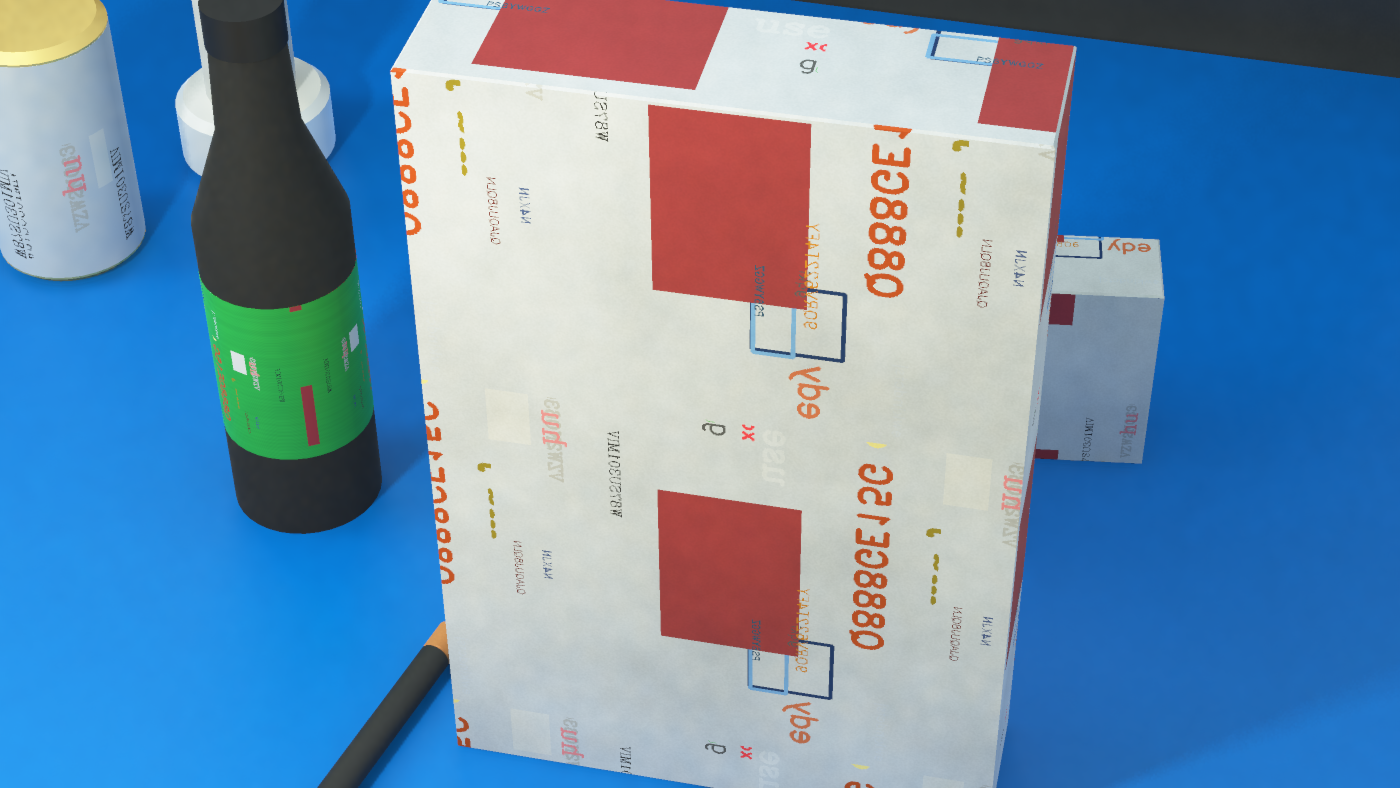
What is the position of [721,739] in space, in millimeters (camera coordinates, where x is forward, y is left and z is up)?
(913, -8, -123)

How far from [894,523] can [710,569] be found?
0.227 feet

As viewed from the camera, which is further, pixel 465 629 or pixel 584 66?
pixel 465 629

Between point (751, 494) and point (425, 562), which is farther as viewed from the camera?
point (425, 562)

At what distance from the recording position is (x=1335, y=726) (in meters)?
0.952

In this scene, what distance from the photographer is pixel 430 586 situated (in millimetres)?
1013

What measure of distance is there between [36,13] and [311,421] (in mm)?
248

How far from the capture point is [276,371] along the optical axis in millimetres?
982

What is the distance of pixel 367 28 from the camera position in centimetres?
132.9

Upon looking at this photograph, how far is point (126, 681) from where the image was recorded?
975 mm

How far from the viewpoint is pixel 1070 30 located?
1.350 metres

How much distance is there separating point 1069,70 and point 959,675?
221mm

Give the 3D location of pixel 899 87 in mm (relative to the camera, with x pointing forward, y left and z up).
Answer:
(748, -58, 89)

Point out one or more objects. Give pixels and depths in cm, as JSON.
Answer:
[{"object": "bottle", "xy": [280, 288], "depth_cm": 95.7}]

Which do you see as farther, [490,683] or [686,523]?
[490,683]

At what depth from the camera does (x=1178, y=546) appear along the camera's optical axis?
1027 millimetres

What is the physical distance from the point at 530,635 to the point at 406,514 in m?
0.160

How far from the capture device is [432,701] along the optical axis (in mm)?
965
